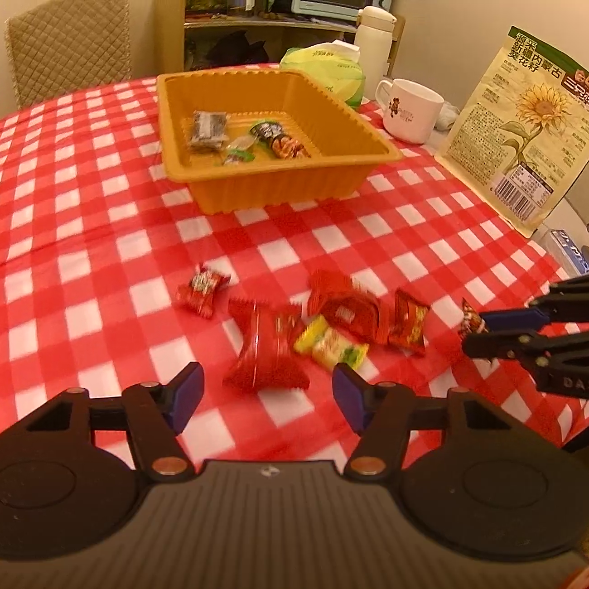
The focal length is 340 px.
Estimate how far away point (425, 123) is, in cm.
42.3
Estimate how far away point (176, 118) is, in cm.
36.8
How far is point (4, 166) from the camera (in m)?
0.336
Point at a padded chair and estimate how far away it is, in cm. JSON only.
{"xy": [69, 49], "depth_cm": 75.6}
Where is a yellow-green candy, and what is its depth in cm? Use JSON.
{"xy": [330, 346], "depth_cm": 22.5}
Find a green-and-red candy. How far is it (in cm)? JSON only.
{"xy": [278, 137], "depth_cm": 36.2}
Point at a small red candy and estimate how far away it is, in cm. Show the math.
Location: (203, 290)
Endpoints: (191, 310), (211, 268)
Span in the image = sqrt((211 - 191)^2 + (310 - 268)^2) = 47 px
Physical span ≈ 3.4 cm
Depth = focal length * physical span / span in the image = 340 * 3.4 / 47 = 24.6 cm
